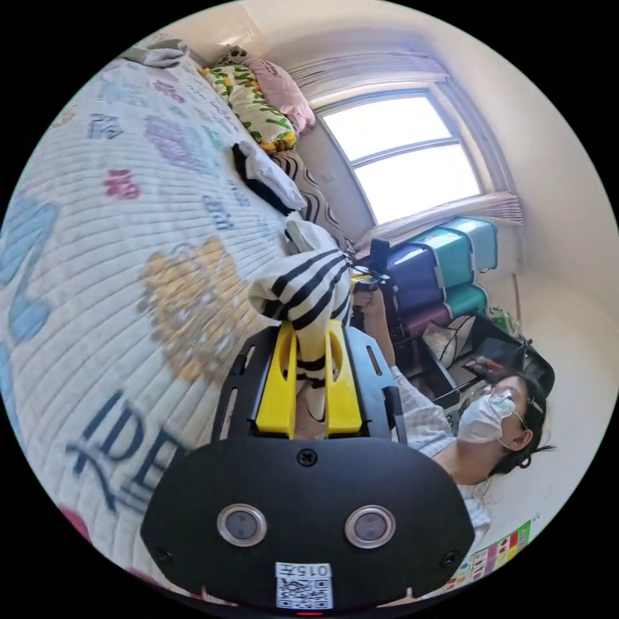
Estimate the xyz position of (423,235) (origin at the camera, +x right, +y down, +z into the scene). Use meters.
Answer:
(0.961, -0.702, 1.313)

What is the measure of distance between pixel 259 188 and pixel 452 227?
60.58 inches

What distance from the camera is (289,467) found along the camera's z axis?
4.2cm

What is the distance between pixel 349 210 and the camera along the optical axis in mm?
1524

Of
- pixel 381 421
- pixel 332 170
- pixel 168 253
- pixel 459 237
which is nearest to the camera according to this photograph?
pixel 381 421

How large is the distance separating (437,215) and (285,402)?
1.948 meters

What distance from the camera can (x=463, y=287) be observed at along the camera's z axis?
3.980 ft

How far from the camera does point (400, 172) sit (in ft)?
4.687

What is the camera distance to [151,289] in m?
0.121

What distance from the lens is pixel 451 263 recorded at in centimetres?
108.0

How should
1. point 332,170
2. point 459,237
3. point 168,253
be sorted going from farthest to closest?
point 332,170 → point 459,237 → point 168,253

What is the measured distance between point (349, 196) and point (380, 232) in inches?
18.13

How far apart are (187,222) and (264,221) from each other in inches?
12.28

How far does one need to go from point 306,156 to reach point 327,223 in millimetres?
795

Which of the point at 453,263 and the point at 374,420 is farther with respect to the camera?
the point at 453,263

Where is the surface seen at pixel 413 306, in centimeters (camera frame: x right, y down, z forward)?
(78.9, -7.1, 129.2)

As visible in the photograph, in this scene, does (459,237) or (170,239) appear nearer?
(170,239)

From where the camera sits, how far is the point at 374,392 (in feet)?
0.236

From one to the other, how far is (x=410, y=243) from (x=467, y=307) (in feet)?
2.338

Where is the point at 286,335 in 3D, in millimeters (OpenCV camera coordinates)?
(-15, 11, 102)

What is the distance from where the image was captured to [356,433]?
6.0 cm

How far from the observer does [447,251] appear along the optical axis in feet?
3.410

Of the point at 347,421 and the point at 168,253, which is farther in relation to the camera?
the point at 168,253
